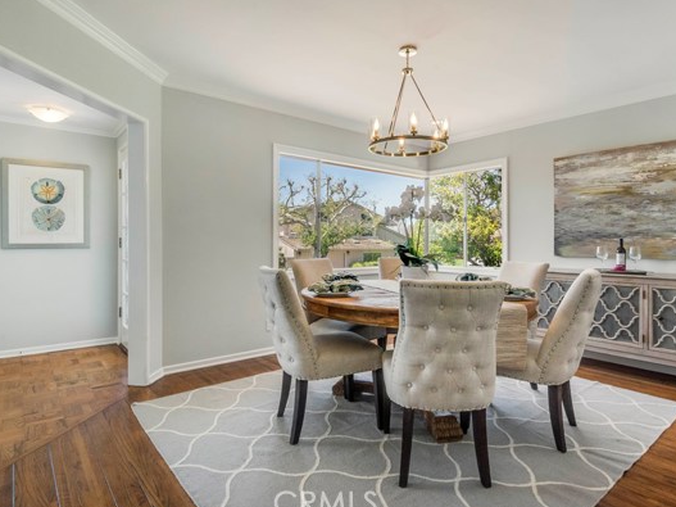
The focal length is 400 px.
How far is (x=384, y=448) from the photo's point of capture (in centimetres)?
220

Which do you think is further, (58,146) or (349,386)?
(58,146)

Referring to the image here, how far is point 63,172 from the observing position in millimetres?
4341

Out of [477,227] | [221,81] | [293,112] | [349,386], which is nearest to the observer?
[349,386]

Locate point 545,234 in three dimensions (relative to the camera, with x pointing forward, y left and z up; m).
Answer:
(4.18, -2.20, 0.21)

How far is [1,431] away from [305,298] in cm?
197

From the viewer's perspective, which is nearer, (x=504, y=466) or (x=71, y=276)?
(x=504, y=466)

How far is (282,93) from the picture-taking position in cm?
366

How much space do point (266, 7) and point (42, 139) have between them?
327 cm

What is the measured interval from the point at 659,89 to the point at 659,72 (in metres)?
0.33

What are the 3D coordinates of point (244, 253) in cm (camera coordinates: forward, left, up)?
(385, 88, 0)

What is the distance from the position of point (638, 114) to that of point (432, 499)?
370 cm

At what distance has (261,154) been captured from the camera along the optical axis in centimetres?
393

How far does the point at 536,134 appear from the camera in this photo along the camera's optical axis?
4240mm

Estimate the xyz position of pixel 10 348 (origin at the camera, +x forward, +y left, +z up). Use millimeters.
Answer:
(4154, 3240, -938)

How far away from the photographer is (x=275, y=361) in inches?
150

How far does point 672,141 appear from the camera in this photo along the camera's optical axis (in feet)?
10.7

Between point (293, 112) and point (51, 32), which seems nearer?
point (51, 32)

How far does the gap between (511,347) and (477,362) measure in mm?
403

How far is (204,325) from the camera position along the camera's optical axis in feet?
11.9

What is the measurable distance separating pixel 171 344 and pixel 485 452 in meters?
2.64

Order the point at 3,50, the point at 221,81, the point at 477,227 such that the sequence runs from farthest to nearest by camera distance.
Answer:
1. the point at 477,227
2. the point at 221,81
3. the point at 3,50

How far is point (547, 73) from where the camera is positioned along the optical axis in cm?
314
